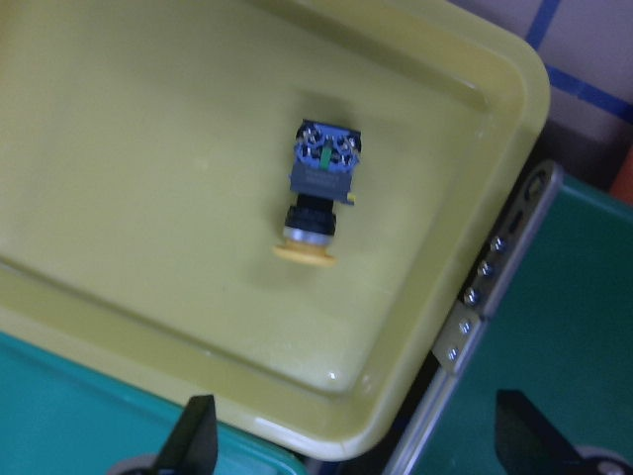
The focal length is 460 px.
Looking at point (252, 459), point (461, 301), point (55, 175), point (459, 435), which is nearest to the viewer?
point (459, 435)

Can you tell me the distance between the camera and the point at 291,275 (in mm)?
286

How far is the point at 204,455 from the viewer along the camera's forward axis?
132 millimetres

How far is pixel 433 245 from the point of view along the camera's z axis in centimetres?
27.5

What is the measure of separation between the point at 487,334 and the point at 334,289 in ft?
0.322

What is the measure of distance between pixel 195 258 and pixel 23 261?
105mm

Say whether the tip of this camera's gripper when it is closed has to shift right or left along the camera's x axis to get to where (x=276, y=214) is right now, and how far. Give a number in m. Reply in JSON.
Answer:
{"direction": "left", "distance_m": 0.037}

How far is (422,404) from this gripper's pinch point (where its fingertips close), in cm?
10.0

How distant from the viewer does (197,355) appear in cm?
28.4

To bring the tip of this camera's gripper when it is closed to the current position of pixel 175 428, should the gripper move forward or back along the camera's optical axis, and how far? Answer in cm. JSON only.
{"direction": "back", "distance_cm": 3.5}

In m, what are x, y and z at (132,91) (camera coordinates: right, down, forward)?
(-0.109, -0.086, 0.268)

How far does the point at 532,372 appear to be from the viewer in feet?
0.738

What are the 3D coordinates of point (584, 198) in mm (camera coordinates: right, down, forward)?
(124, -19, 213)

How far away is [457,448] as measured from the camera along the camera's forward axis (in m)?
0.231

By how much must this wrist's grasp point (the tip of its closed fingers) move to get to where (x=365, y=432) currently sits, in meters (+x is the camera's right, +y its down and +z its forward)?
(0.016, 0.057, 0.110)

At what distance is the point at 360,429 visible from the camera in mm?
272

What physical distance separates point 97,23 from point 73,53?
0.88 inches

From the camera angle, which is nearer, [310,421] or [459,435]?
[459,435]

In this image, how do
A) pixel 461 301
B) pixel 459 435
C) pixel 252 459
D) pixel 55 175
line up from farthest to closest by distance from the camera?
1. pixel 252 459
2. pixel 55 175
3. pixel 461 301
4. pixel 459 435

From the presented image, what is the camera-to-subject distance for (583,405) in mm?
227

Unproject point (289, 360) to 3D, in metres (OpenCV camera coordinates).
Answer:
(-0.018, 0.078, 0.293)

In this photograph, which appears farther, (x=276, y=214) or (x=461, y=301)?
(x=276, y=214)

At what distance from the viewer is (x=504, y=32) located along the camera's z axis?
0.243 metres

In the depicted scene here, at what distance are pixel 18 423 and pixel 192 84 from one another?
0.799 feet

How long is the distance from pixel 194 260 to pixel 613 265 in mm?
226

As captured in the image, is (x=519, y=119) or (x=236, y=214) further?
(x=236, y=214)

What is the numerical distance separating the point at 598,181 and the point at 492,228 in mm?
87
